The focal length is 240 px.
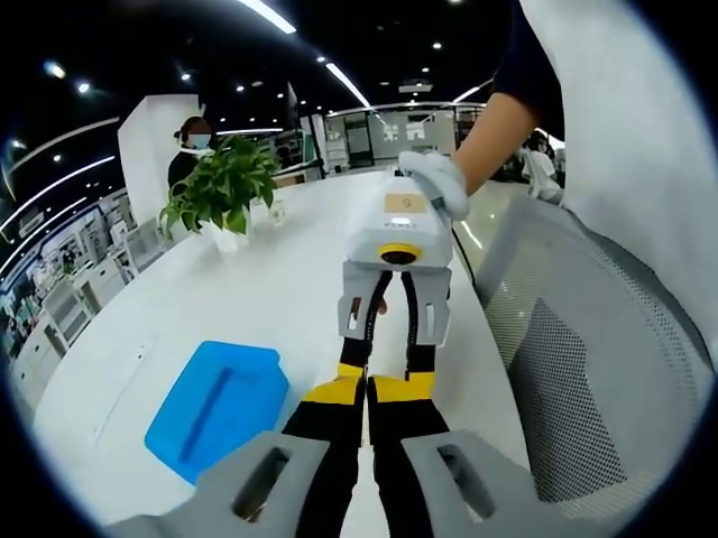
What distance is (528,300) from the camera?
0.827ft

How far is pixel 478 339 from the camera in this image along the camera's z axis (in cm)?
25.8

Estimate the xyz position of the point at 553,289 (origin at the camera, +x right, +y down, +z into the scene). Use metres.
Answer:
(0.224, 0.024, 0.214)

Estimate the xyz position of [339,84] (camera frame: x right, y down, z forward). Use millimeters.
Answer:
(-517, -3889, 3848)

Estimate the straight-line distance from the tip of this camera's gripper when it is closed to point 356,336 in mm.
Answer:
69

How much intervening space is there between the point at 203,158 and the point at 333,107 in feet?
17.858

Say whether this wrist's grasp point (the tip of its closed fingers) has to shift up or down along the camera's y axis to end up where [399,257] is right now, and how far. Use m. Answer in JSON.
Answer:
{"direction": "up", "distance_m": 0.066}

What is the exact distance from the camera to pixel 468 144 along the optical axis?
225 mm

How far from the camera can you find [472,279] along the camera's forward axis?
1.346ft

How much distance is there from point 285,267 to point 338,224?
0.825 feet

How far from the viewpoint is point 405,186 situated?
140 mm

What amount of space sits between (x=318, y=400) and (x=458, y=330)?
0.241 m

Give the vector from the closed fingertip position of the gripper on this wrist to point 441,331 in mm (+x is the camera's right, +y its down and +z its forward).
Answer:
(57, -10, 59)

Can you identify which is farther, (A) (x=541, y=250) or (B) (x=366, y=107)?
(B) (x=366, y=107)

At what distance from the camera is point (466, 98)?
4491 millimetres

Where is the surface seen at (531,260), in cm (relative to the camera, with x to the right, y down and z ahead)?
(22.2, -1.2, 25.8)

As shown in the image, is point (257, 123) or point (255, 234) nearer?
point (255, 234)

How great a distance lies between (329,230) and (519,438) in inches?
24.93

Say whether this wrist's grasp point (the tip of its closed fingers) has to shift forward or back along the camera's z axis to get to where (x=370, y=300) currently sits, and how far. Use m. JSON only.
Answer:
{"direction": "forward", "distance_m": 0.073}

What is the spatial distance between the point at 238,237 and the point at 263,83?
4285 mm

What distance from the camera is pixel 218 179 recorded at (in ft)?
1.588

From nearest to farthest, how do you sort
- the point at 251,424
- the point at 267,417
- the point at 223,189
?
the point at 251,424, the point at 267,417, the point at 223,189

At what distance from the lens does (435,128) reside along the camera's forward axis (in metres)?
4.981

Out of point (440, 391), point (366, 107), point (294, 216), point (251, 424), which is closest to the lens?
point (251, 424)

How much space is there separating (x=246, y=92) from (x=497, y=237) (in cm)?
487.6

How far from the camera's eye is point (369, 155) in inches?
209.51
